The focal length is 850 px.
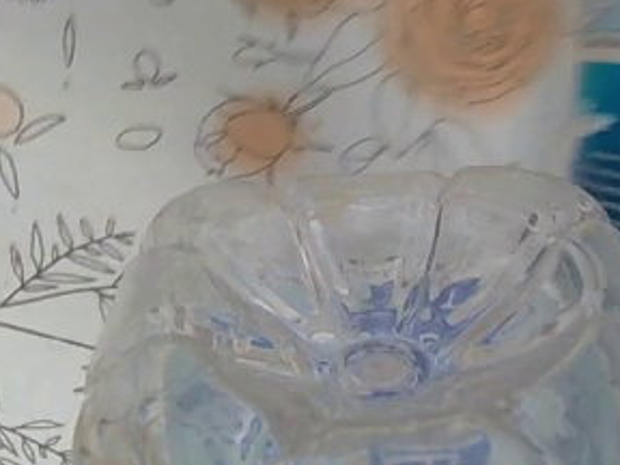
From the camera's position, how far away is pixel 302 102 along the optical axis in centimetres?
17.6

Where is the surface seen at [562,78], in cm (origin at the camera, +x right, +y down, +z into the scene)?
(5.8, -3.6, 19.0)

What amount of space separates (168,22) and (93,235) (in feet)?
0.145

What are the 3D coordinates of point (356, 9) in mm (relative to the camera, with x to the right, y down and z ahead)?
(10, -46, 175)

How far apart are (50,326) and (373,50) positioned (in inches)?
3.38

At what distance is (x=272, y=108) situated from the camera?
6.88 inches

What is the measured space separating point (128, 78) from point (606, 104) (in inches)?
3.76

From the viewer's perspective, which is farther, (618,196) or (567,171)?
(567,171)

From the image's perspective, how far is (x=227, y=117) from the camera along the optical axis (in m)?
0.173

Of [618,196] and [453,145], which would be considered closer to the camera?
[618,196]

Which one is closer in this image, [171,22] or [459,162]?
[171,22]

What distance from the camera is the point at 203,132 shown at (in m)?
0.172

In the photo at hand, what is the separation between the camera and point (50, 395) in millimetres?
175

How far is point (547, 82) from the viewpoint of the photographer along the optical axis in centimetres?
19.0

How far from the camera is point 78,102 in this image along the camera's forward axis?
165 mm

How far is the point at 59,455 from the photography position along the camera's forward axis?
0.584 feet

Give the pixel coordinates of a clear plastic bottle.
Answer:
(390,418)
